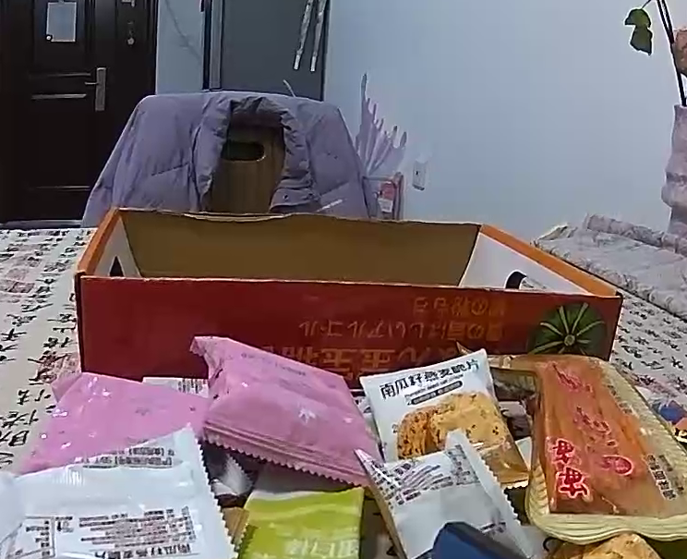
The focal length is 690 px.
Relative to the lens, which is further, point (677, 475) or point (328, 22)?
point (328, 22)

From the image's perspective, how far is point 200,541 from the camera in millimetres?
180

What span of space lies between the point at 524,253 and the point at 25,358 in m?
0.382

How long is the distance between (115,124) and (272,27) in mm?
1953

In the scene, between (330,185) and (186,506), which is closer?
(186,506)

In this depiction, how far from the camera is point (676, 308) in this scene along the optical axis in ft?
2.252

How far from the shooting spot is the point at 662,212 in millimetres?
1157

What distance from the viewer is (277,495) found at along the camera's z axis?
250mm

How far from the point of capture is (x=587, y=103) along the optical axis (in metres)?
1.368

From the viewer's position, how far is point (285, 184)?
55.34 inches

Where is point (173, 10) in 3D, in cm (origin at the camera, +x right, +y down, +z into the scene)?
(-112.9, -193.2, 454.9)

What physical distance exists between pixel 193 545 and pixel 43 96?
4.900 meters

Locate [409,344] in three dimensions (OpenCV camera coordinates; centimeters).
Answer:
(3.7, 3.6, 38.8)

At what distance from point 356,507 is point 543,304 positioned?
0.678ft

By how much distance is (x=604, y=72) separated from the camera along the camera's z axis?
4.281 ft

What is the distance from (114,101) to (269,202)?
365.3 cm

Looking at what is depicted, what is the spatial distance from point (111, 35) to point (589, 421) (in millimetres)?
4856

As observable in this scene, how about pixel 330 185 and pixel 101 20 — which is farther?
pixel 101 20

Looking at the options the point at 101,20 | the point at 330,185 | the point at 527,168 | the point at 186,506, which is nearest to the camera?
the point at 186,506

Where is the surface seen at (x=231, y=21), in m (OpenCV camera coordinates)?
(-0.488, -1.231, 3.100)

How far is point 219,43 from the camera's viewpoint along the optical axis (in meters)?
3.114

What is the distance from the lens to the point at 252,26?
3.126 m

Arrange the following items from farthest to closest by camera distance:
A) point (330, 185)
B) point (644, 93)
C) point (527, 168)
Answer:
1. point (527, 168)
2. point (330, 185)
3. point (644, 93)
